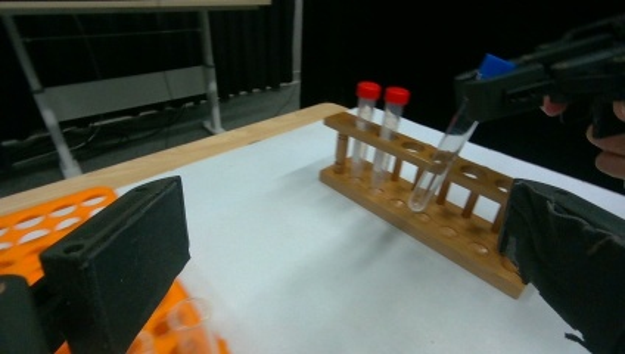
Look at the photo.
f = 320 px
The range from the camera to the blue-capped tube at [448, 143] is 0.7 feet.
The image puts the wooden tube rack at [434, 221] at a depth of 1.1 feet.
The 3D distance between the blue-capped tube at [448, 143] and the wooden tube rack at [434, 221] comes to 0.4 feet.
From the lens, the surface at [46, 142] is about 5.6 feet away.
